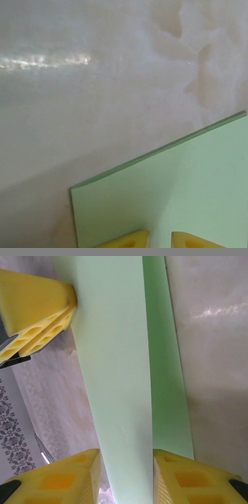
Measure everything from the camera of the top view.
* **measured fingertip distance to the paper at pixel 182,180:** 0.025 m
